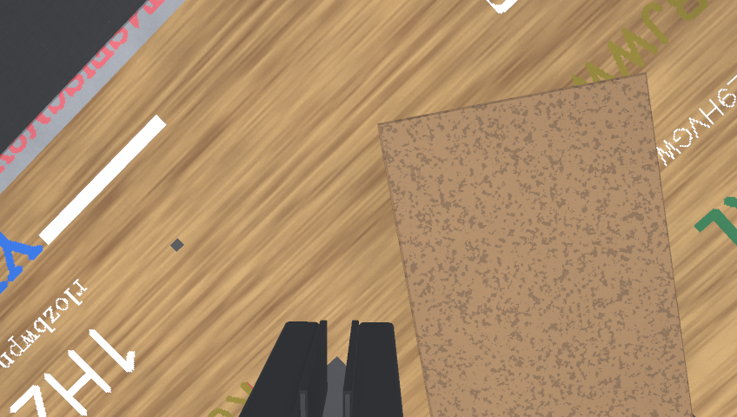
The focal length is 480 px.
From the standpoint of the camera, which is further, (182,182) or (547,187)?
(182,182)

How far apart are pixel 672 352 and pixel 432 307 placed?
0.264 ft

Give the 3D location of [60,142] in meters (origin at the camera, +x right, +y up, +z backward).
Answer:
(-0.145, 0.031, -0.227)

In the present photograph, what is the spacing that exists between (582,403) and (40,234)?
0.25 metres

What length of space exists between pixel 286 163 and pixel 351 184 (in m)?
0.03

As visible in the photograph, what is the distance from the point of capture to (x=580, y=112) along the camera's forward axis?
0.502ft

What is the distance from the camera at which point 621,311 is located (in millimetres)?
158

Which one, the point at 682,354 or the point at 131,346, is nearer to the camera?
the point at 682,354

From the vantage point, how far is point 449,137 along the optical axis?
15.5cm

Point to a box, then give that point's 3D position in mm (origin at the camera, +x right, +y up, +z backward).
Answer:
[540, 255], at (56, -16, -158)

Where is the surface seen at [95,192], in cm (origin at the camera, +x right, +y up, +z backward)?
(-13.0, 0.8, -22.8)

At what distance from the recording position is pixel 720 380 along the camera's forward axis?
0.744 ft

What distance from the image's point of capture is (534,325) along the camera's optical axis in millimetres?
160

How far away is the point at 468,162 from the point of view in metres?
0.16

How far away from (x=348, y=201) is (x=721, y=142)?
0.562 feet

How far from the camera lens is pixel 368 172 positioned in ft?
0.73

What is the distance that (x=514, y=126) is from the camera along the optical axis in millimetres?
154
